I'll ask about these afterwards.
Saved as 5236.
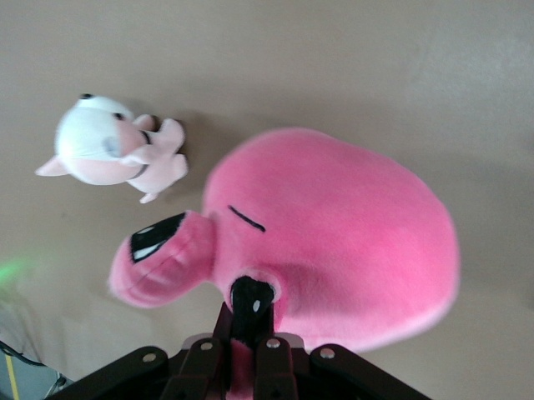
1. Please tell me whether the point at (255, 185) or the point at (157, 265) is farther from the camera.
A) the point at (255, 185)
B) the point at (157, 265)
A
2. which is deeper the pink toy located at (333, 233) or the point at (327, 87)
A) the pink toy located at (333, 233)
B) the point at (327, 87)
B
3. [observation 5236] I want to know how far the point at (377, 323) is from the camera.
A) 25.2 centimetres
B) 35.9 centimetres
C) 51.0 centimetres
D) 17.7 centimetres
D
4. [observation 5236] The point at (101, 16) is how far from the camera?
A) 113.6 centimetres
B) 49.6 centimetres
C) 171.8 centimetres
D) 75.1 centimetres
B
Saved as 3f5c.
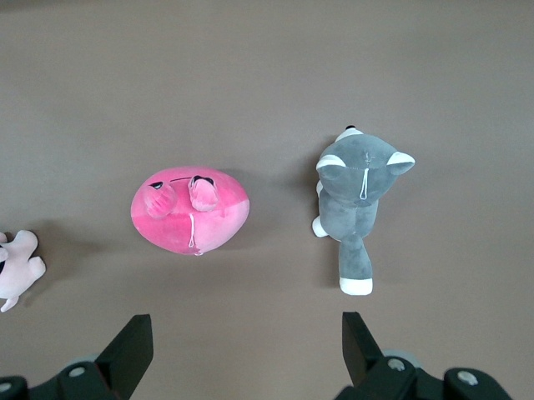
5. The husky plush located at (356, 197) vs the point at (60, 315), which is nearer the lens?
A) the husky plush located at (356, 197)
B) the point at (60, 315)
A
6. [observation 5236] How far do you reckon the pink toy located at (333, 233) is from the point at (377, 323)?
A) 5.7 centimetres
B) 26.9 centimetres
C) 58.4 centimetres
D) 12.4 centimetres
A
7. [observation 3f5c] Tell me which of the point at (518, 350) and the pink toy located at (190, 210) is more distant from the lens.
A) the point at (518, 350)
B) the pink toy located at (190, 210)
A
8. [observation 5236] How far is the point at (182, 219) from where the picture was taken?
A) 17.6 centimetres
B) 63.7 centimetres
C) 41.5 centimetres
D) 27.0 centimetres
A
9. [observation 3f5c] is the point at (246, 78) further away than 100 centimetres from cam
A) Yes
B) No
B
